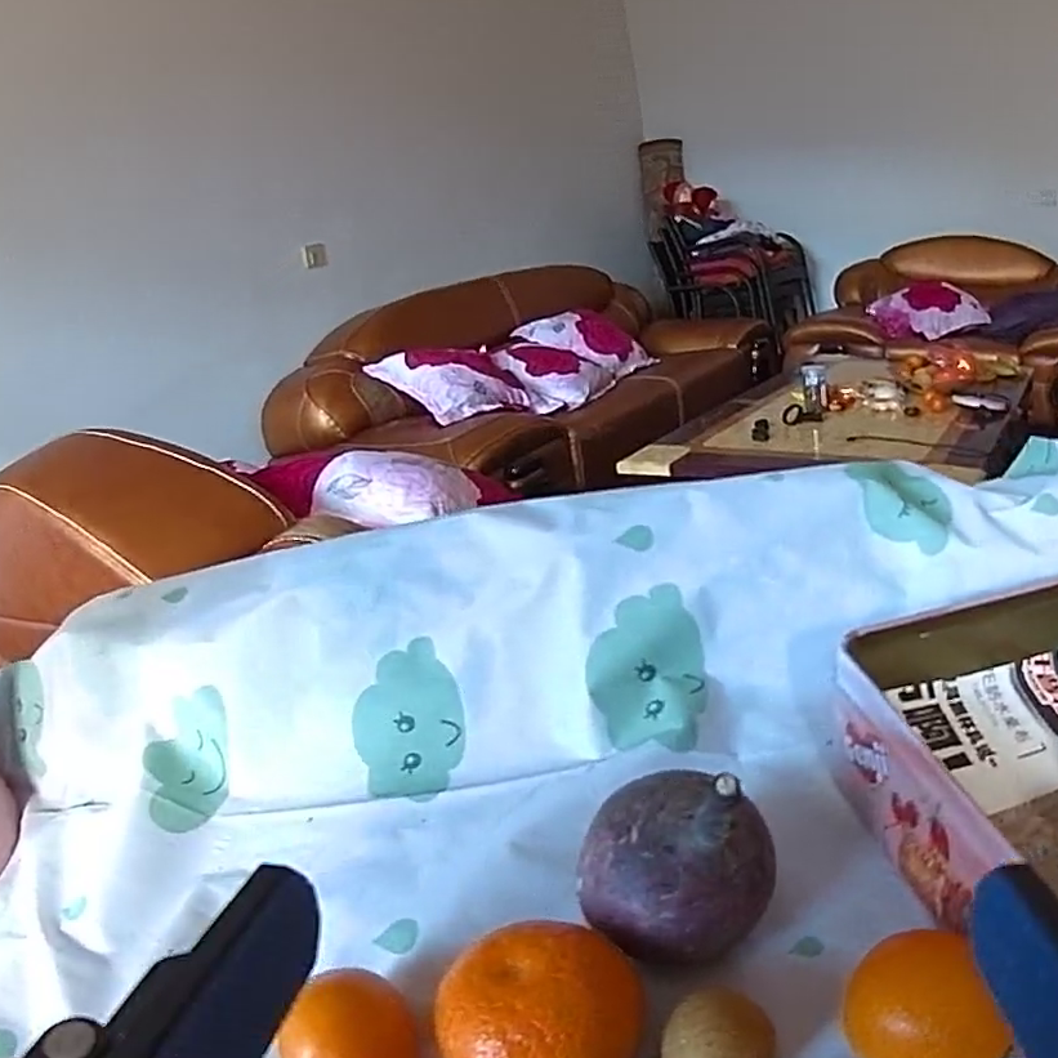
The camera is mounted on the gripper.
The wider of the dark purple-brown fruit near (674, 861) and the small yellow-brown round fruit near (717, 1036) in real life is the dark purple-brown fruit.
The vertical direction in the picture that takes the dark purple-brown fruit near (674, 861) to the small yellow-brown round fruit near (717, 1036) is down.
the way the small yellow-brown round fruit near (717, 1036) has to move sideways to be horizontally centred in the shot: left.
